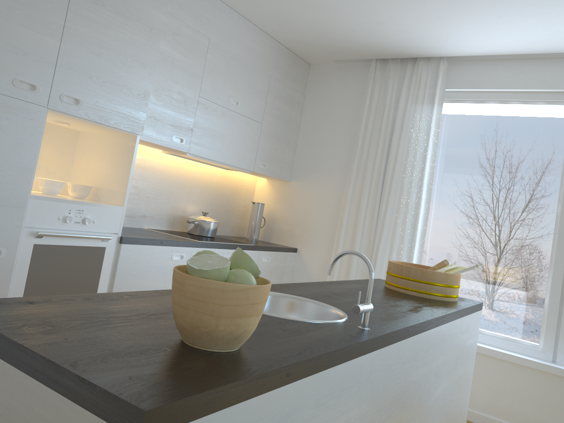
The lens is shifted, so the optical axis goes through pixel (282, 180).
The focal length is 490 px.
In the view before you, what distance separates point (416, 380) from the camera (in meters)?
1.71

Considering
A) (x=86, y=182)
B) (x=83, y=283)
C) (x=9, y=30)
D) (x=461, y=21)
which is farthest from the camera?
(x=461, y=21)

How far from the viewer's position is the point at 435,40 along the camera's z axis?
3.63 m

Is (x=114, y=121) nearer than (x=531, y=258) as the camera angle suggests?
Yes

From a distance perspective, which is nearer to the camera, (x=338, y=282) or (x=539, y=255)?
(x=338, y=282)

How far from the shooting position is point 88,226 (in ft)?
8.67

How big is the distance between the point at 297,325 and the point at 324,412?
25 cm

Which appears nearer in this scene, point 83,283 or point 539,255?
point 83,283

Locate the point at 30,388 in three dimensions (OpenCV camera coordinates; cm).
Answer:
(-40, 33, 78)

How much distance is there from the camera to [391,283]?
252cm

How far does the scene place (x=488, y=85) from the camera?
3797 mm

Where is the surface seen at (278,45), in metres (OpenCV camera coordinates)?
(-0.03, -1.17, 4.25)

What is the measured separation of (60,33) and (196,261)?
1893mm

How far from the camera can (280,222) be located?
15.2ft

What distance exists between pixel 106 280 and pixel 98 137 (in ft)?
2.92

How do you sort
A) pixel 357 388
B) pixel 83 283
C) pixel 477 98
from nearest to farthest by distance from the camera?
pixel 357 388
pixel 83 283
pixel 477 98

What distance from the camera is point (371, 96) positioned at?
4.26 m

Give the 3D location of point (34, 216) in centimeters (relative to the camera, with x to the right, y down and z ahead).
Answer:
(-121, 17, 239)

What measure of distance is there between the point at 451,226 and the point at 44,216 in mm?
2923

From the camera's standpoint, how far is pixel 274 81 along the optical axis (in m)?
4.25

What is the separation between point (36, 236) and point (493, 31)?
308 centimetres

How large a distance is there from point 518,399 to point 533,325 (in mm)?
520

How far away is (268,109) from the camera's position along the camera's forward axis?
4.22 m
